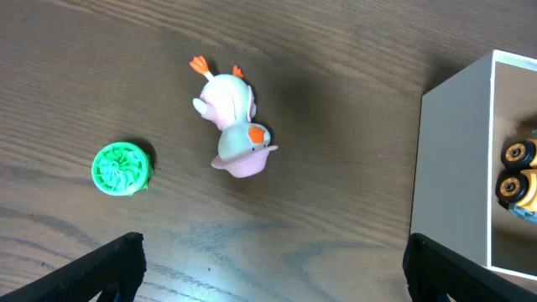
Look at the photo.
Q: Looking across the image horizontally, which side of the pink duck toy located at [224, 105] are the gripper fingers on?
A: right
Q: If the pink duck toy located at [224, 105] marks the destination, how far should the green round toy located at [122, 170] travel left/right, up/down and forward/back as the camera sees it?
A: right by 97 mm, up by 62 mm and forward by 3 mm
